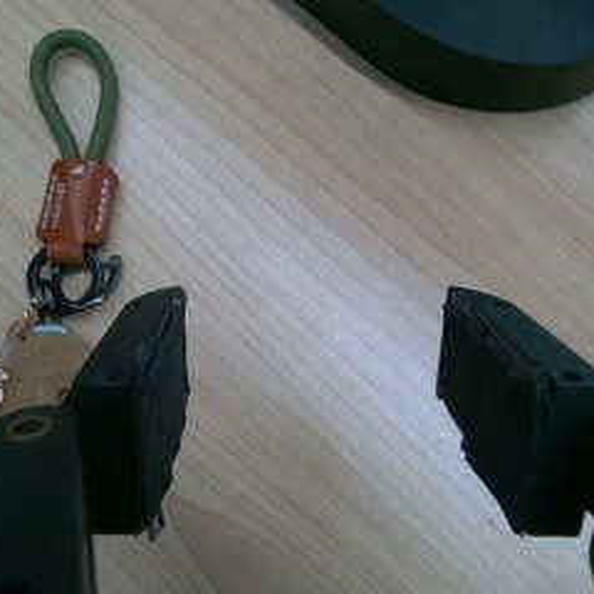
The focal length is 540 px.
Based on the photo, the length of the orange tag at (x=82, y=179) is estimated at 0.04 meters.
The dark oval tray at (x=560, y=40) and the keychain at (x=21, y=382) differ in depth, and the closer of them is the keychain.
